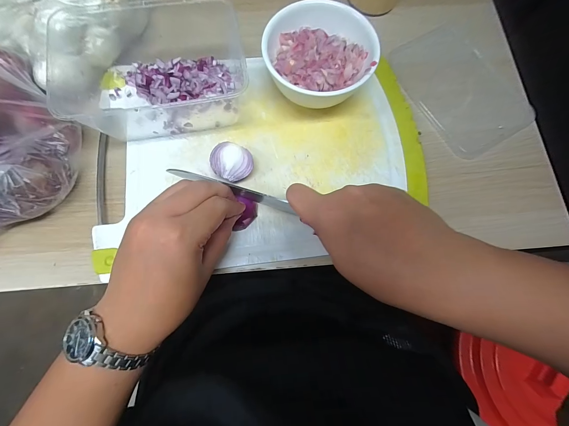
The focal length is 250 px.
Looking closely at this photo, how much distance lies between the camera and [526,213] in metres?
0.279

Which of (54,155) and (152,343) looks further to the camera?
(54,155)

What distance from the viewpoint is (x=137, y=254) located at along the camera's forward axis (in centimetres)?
16.7

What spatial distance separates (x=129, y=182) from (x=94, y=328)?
15.4cm

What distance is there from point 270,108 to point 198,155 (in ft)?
0.329

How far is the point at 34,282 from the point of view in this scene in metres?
0.250

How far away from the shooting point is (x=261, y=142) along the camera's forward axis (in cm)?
29.0

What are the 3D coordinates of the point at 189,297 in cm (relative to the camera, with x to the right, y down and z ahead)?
(-7.0, 6.2, 18.7)

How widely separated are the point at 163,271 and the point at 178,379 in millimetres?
105

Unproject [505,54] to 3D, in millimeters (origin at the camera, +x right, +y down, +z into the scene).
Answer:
(297, -212, 341)

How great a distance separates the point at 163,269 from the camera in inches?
6.59

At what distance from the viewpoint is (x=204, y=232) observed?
0.179 meters

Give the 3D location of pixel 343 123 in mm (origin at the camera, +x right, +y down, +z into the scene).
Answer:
(70, -106, 300)

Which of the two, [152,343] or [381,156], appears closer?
[152,343]

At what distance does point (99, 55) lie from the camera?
0.923ft

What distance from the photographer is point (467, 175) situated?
1.000ft

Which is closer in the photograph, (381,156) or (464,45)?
(381,156)

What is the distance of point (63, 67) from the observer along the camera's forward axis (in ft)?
0.867

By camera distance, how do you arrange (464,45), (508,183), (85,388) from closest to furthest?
(85,388)
(508,183)
(464,45)

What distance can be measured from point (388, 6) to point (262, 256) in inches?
14.59

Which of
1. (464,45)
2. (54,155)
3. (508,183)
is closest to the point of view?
(54,155)

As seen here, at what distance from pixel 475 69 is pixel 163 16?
1.358 ft

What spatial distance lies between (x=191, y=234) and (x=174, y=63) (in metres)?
0.233
